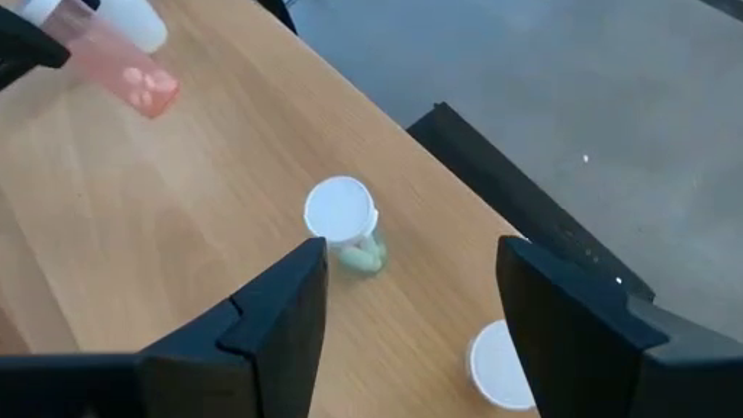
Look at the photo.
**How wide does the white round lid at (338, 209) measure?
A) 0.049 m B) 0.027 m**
B

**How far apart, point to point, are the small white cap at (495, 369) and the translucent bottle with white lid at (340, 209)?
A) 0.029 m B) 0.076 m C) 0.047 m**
B

